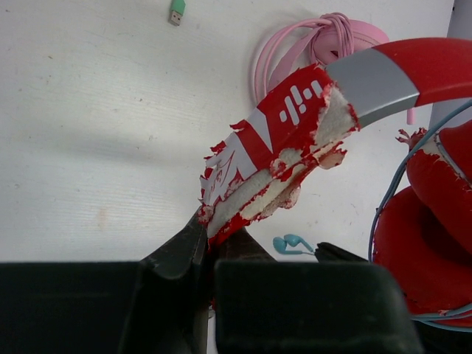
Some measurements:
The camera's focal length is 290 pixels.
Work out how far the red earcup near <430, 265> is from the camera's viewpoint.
13.8 centimeters
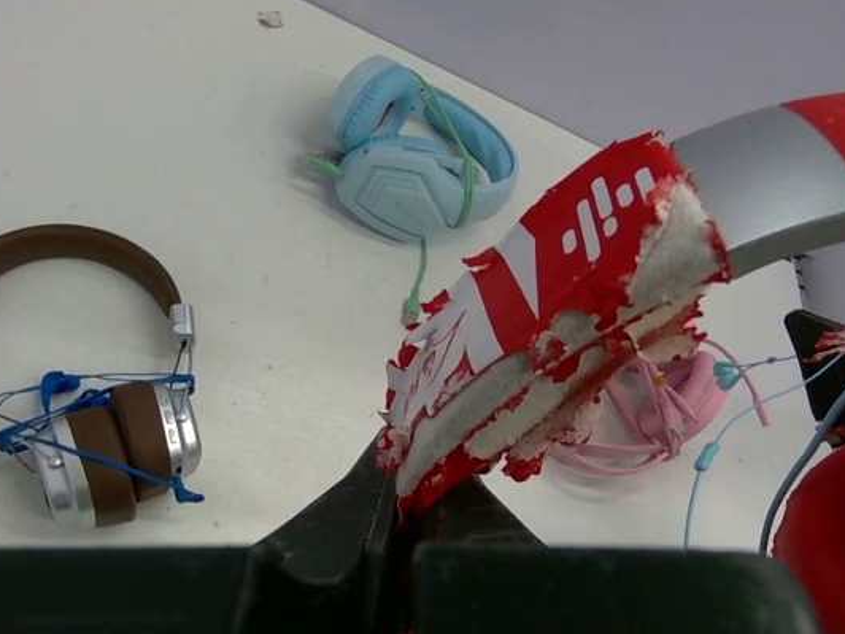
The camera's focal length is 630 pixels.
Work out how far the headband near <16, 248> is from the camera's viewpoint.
43.9 centimeters
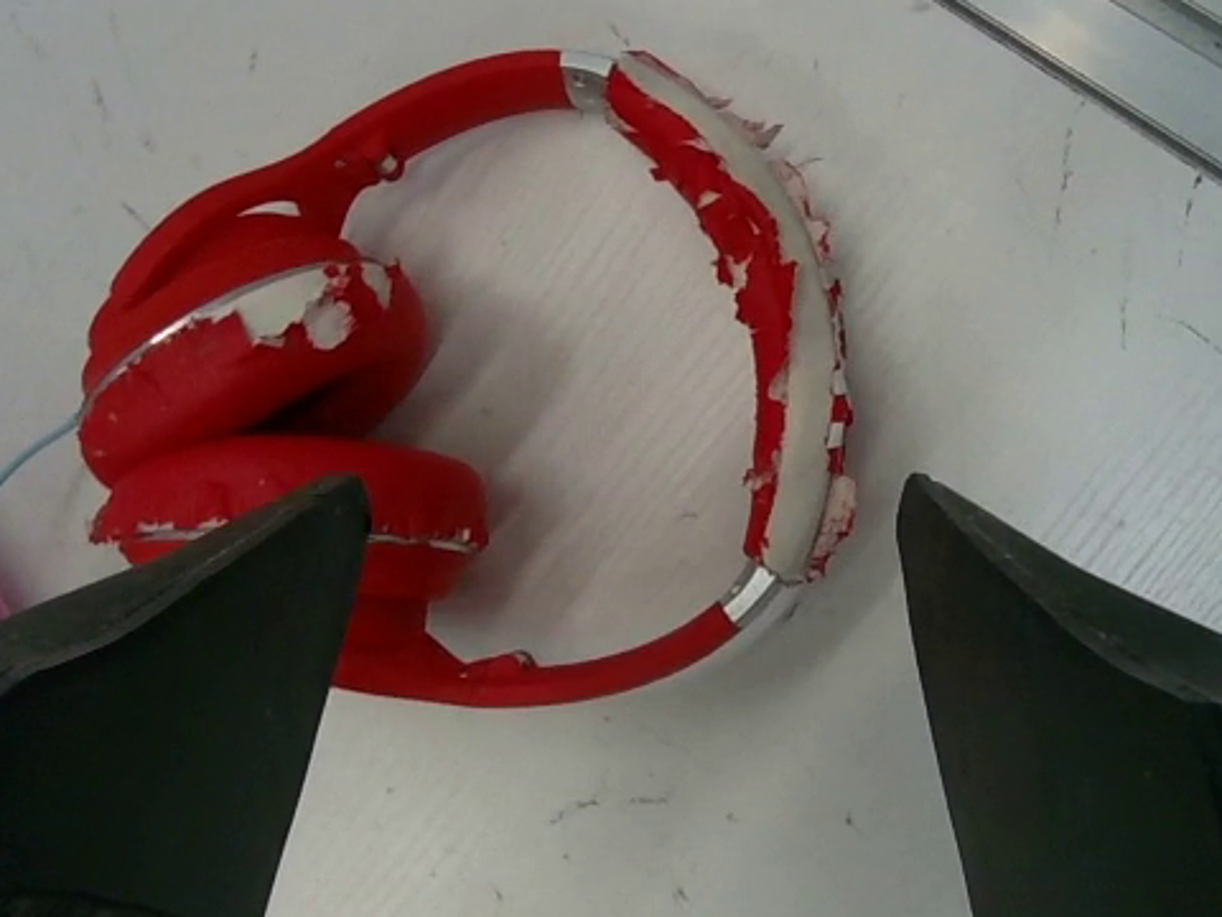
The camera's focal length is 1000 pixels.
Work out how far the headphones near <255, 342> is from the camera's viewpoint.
21.9 centimeters
